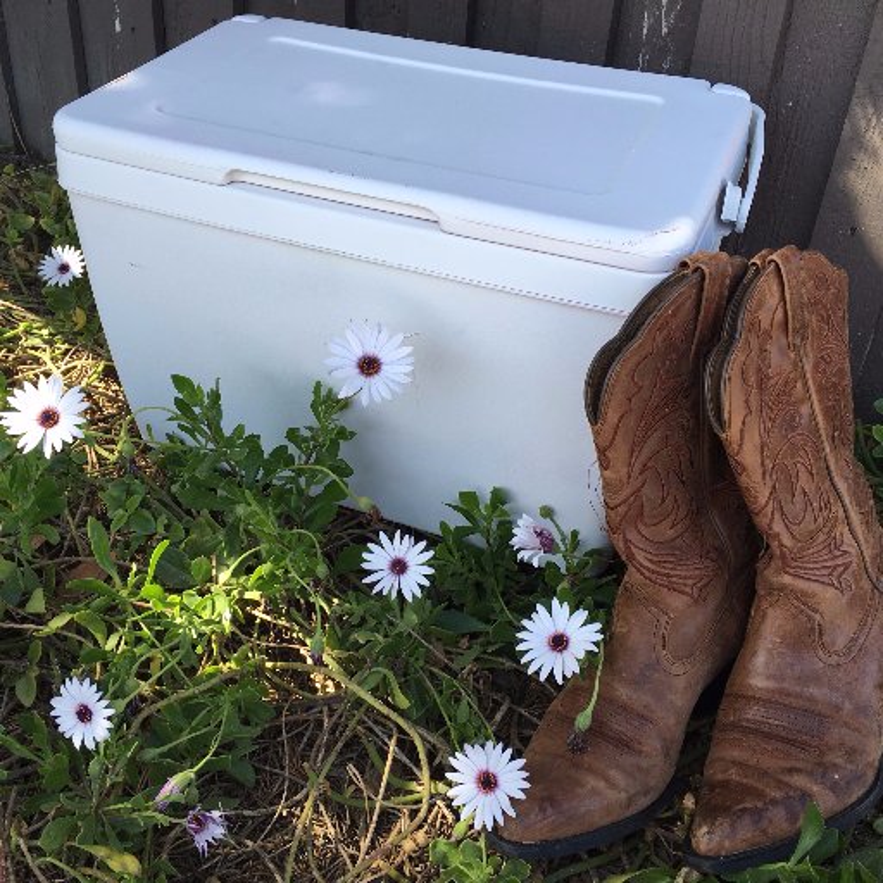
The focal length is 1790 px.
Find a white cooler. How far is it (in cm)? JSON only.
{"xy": [397, 238], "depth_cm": 139.8}
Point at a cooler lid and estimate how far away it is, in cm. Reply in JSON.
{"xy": [433, 135], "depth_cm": 145.4}
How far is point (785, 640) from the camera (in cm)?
141.3
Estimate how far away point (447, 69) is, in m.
1.568
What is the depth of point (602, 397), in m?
1.341
